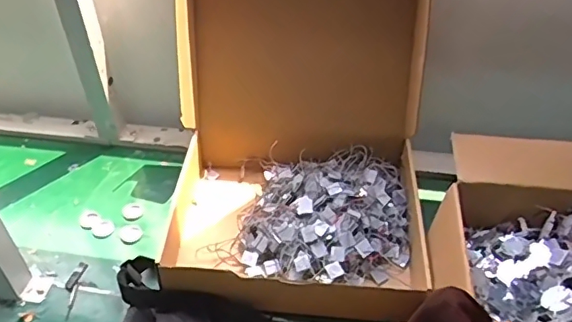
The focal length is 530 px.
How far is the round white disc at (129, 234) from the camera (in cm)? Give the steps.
Endpoints: (118, 233), (143, 233)
Physical span ≈ 3.8 cm
Span in pixels = 143 - 118 = 25 px
Depth = focal length · physical span / span in pixels = 530 · 3.8 / 25 = 80.6 cm
